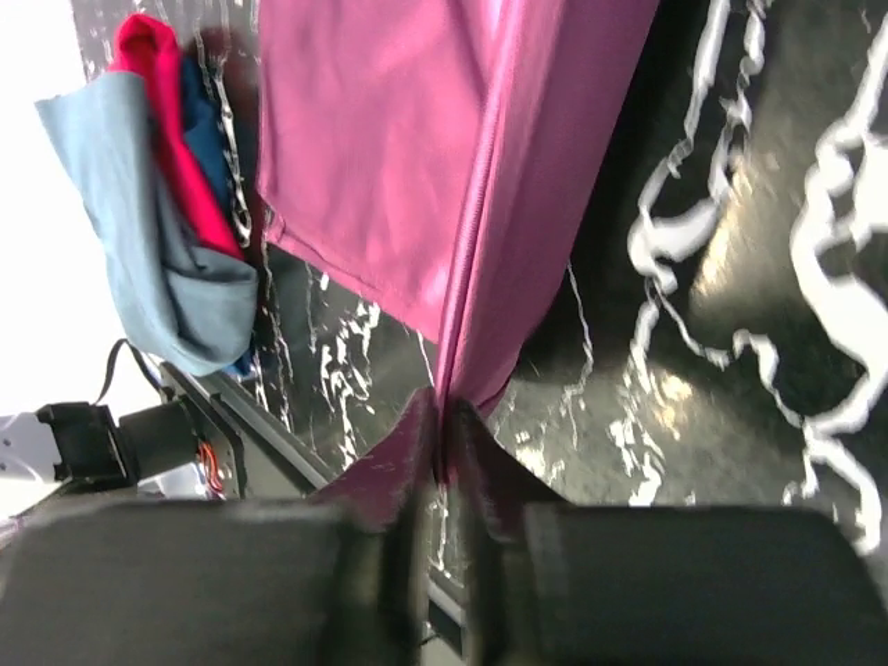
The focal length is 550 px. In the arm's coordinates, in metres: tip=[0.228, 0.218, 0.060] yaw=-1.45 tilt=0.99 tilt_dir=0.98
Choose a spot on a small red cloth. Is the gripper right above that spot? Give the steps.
Small red cloth: pixel (146, 47)
Where the gripper would land: (556, 368)
Error right in the image ≈ -0.294 m
Error up in the image ≈ 0.141 m
Image right, in the arm's axes = (cos(yaw), sin(yaw)) = (cos(-1.45), sin(-1.45)) = (0.121, -0.993)
Image up, in the arm's axes = (-sin(yaw), cos(yaw)) = (0.993, 0.121)
Move = error right × image right + error up × image up = -0.294 × (0.121, -0.993) + 0.141 × (0.993, 0.121) = (0.104, 0.309) m
Target = tip + move = (0.228, 0.218) + (0.104, 0.309) = (0.332, 0.527) m
Distance to move = √(0.104² + 0.309²) = 0.326 m
Lined up (within 0.02 m)? 0.326 ≥ 0.02, so no
